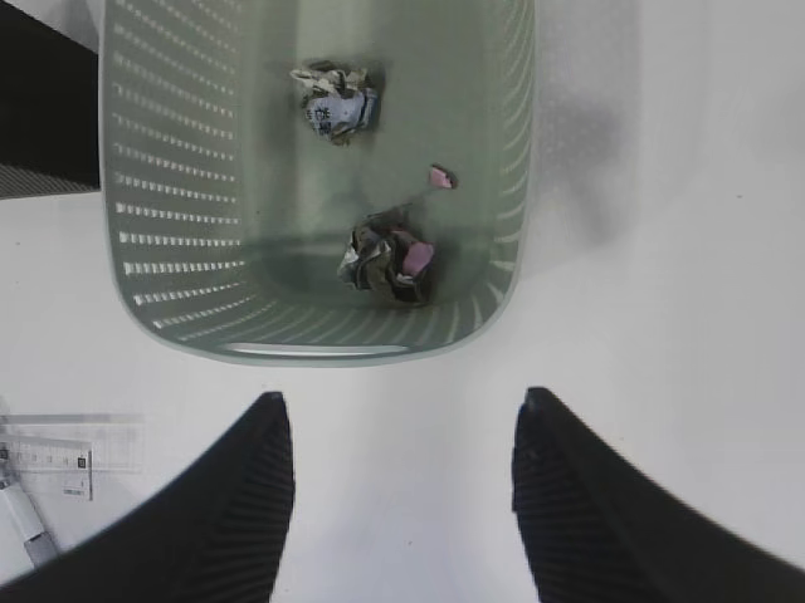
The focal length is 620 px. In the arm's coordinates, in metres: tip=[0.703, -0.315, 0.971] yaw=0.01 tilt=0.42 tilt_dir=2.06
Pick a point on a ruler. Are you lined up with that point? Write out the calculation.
Ruler: at (48, 465)
Where the gripper would land: (447, 337)
Offset right in the picture: about -0.212 m
Offset up in the picture: about -0.080 m
Picture right, in the arm's axes = (cos(yaw), sin(yaw)) = (cos(0.01), sin(0.01)) = (1.000, 0.010)
Picture up, in the arm's axes = (-sin(yaw), cos(yaw)) = (-0.010, 1.000)
Move = offset right * picture right + offset up * picture up = -0.212 * (1.000, 0.010) + (-0.080) * (-0.010, 1.000) = (-0.211, -0.082) m
Target = tip + move = (0.703, -0.315) + (-0.211, -0.082) = (0.492, -0.397) m
Length of the move = sqrt((-0.211)^2 + (-0.082)^2) = 0.226 m
Lined up (within 0.02 m)? 0.226 >= 0.02, so no
